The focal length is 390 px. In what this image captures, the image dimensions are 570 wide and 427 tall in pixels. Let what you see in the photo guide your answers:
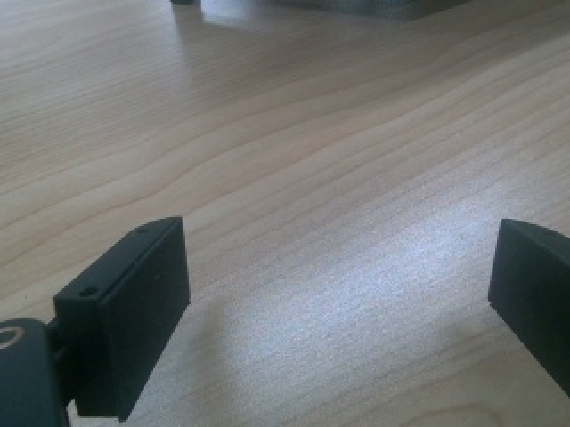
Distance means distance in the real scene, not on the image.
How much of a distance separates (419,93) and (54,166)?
0.375 feet

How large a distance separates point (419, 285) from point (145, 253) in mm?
57

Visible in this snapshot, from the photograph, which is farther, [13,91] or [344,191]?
[13,91]

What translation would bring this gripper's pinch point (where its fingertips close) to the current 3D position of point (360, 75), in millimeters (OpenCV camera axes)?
(10, -54, 17)

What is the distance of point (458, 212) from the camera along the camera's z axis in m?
0.094

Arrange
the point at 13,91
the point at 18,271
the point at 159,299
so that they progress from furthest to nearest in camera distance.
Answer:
1. the point at 13,91
2. the point at 18,271
3. the point at 159,299

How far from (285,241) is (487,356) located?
1.96 inches

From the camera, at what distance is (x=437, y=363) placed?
75 millimetres

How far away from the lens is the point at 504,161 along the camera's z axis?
10.2cm

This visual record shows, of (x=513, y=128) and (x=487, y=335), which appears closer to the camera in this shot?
(x=487, y=335)

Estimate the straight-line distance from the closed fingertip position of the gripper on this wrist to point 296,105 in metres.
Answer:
0.045

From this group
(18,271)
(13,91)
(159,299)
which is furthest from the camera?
(13,91)

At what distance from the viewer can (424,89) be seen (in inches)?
4.82

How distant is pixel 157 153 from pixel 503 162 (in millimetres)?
98

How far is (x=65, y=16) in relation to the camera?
173mm

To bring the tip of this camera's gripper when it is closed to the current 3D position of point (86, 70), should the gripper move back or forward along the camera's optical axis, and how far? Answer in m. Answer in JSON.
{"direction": "forward", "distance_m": 0.034}

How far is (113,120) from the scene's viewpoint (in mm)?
128

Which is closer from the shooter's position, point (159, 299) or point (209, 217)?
point (159, 299)

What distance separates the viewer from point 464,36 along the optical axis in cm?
13.8

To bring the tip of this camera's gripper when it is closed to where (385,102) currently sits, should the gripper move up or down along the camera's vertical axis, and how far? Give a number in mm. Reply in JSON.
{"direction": "up", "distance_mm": 43}

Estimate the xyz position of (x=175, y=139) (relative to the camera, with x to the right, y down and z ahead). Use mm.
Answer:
(-33, -22, 120)

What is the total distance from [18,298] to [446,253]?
0.100 meters

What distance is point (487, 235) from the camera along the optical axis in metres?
0.090

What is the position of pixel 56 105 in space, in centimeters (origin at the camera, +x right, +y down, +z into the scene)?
(-7.8, -3.7, 13.5)

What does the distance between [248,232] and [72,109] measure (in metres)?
0.082

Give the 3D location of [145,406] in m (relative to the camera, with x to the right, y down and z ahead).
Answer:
(-0.027, 0.037, 0.076)

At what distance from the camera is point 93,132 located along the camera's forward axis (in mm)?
125
